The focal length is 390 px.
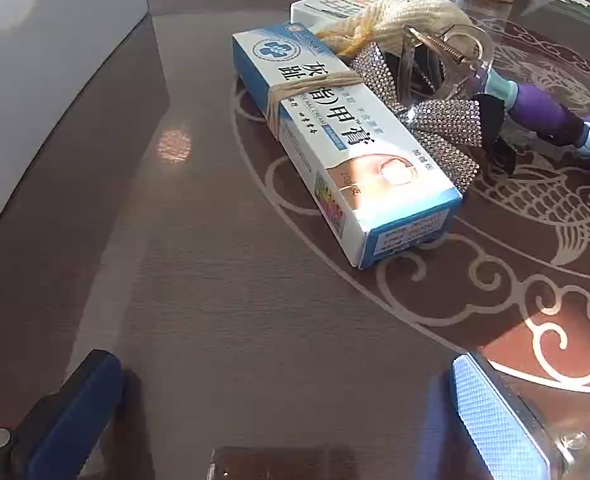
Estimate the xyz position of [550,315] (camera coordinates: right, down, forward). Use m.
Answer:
(0.097, 0.028, 0.123)

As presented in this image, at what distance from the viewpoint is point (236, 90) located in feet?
0.638

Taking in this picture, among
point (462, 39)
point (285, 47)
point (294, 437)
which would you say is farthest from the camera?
point (285, 47)

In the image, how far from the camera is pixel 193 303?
0.125 m

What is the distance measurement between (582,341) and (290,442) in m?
0.114

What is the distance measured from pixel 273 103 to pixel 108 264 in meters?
0.092

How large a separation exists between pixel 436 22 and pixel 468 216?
114 mm

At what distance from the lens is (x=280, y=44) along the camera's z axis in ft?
0.582

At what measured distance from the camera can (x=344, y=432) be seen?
0.336 feet

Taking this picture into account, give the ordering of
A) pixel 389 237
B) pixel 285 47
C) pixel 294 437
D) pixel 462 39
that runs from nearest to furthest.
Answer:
1. pixel 294 437
2. pixel 389 237
3. pixel 462 39
4. pixel 285 47

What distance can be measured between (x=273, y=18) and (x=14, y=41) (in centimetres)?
18.1

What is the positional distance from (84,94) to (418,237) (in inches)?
7.95

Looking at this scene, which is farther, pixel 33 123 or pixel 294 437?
pixel 33 123

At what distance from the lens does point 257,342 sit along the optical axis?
11.8 centimetres

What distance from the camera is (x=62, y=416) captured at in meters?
0.072

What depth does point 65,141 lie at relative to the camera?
173mm

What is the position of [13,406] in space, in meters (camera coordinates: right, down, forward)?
(-0.096, 0.057, 0.099)

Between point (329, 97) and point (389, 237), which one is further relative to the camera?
point (329, 97)

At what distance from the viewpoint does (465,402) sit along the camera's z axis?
9.9 cm

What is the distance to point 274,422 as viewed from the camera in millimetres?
104

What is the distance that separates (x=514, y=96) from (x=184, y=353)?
0.596ft

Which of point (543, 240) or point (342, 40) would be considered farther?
point (342, 40)

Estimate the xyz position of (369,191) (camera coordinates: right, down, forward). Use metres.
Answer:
(0.024, -0.016, 0.124)
